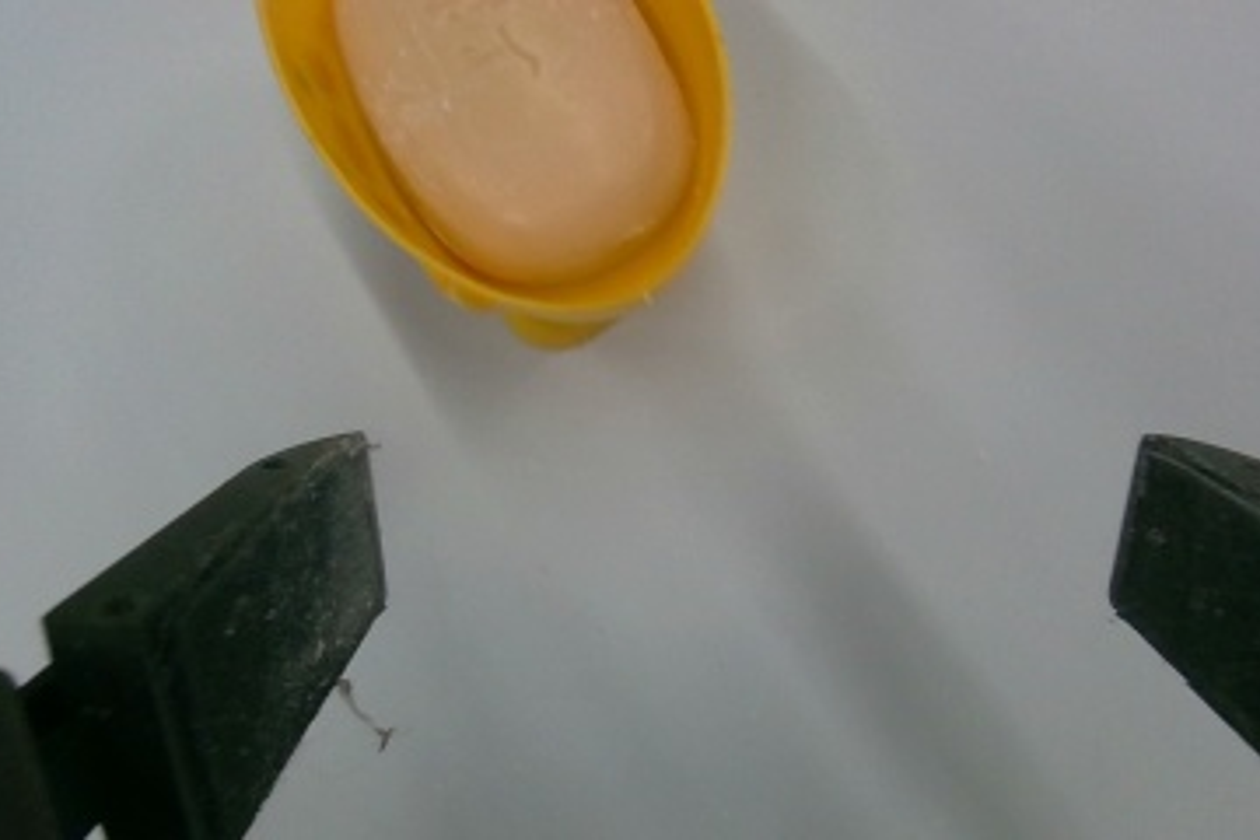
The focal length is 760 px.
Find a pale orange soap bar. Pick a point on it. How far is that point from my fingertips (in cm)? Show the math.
Where the fingertips would meet: at (744, 463), depth ≈ 11.2 cm
Pale orange soap bar: at (519, 92), depth ≈ 13.9 cm
Forward = object depth - fingertip depth = 13.9 - 11.2 = 2.7 cm
Right of the fingertips ≈ -3.9 cm
Down from the fingertips ≈ -6.6 cm
Total distance = √(forward² + right² + down²) = √(2.7² + (-3.9)² + (-6.6)²) = 8.1 cm
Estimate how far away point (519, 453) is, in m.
0.172
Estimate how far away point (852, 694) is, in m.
0.153
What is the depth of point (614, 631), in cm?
16.0
